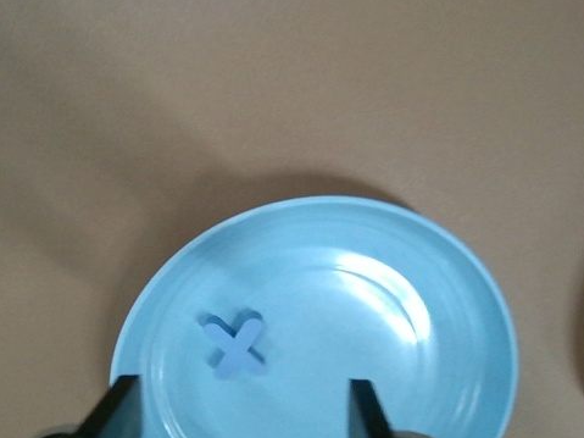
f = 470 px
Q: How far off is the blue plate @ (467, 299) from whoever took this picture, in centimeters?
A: approximately 23.4 centimeters
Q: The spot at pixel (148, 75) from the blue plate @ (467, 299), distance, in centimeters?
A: approximately 18.4 centimeters
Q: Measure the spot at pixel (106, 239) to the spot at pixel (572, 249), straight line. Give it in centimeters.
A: approximately 23.7 centimeters
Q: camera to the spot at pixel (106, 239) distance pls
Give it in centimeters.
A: approximately 22.1 centimeters
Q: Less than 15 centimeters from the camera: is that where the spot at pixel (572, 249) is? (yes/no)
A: no
